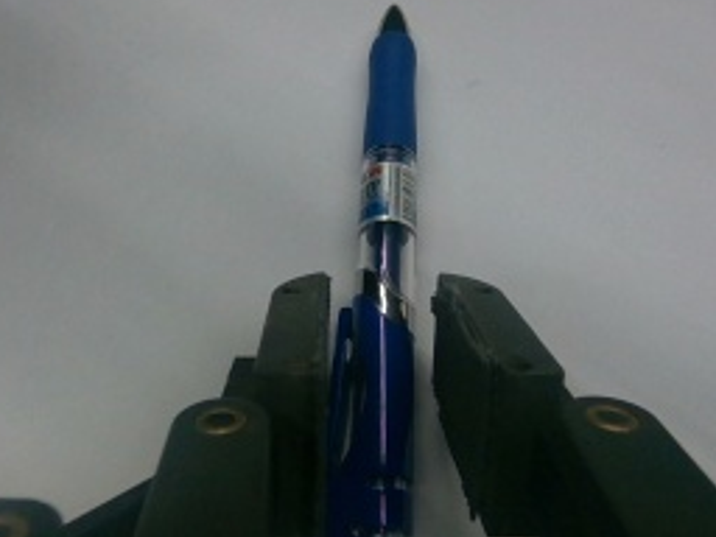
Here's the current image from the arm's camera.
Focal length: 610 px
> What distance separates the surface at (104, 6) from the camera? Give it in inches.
It's about 6.8 inches away.
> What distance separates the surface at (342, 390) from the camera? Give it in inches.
It's about 3.5 inches away.
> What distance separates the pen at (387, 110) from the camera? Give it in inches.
It's about 5.4 inches away.
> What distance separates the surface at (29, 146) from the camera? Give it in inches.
It's about 5.6 inches away.
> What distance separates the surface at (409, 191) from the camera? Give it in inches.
It's about 4.8 inches away.
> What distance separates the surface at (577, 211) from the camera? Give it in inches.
It's about 5.3 inches away.
